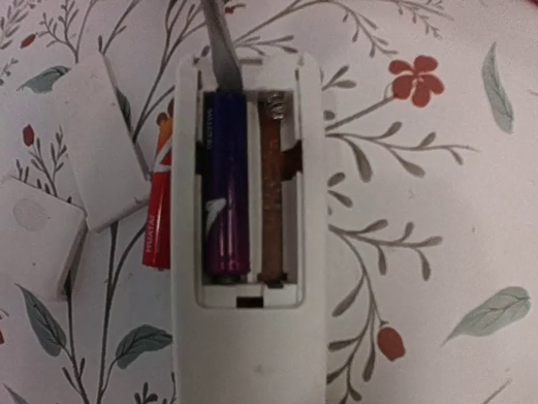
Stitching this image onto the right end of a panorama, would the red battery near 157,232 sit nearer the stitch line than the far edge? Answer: yes
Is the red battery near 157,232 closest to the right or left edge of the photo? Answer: left
